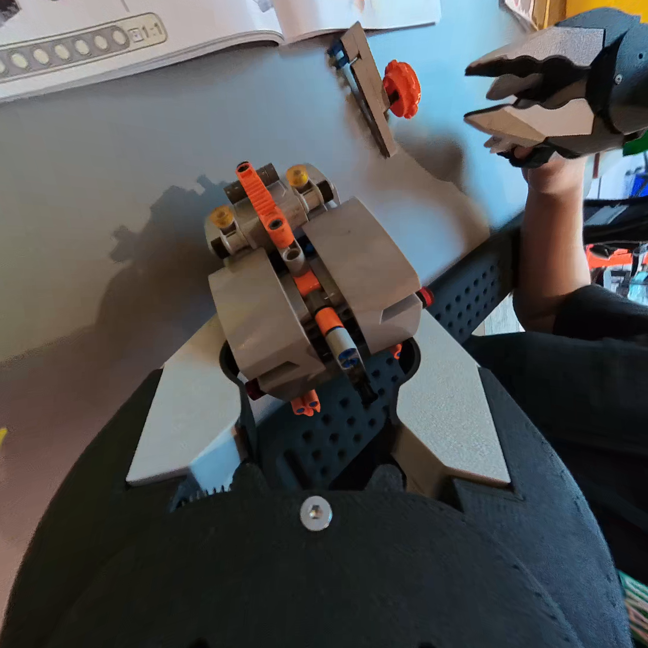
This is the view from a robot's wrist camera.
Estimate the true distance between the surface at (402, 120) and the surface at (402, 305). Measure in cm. 24.2
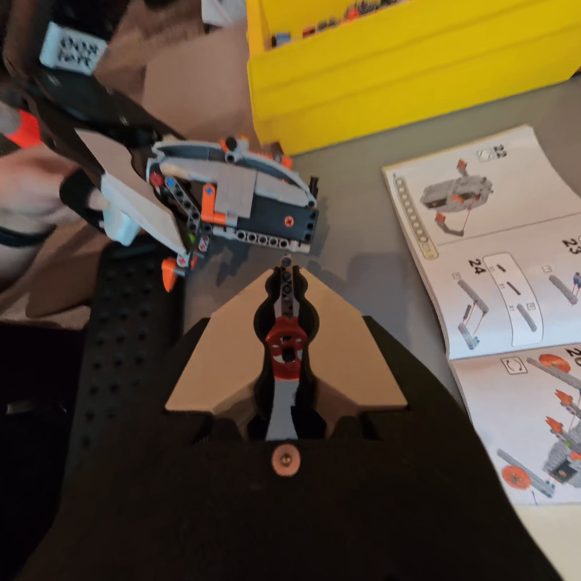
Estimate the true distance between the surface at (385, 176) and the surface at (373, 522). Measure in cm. 25.5
